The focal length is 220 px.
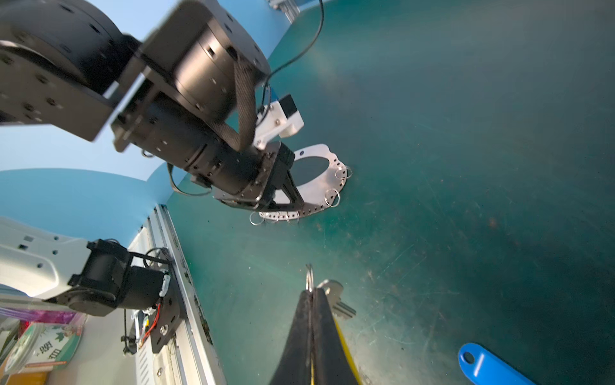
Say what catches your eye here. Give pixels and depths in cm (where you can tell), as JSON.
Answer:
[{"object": "blue tag", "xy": [489, 366], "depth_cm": 14.6}, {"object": "yellow tag", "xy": [346, 350]}, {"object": "silver key", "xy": [337, 300]}]

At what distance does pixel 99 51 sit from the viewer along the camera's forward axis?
12.9cm

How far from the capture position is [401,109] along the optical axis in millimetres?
290

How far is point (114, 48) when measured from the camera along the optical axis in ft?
0.449

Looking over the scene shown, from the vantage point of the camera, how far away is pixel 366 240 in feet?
0.772

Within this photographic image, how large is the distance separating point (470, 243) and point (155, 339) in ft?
1.507

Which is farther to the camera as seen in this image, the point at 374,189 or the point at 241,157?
the point at 374,189

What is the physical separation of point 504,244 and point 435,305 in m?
0.070

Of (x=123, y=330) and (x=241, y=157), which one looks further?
(x=123, y=330)

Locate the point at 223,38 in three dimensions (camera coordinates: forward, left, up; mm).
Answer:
(142, 57, 84)

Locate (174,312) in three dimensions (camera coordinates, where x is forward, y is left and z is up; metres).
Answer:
(0.351, 0.221, -0.208)

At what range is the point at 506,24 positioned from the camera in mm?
258

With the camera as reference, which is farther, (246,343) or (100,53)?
(246,343)

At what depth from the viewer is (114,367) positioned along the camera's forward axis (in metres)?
0.385

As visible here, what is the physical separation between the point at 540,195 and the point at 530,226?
0.026 m

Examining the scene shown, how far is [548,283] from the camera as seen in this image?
14.9 cm

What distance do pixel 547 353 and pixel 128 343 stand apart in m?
0.562

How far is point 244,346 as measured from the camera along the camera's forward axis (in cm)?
26.1
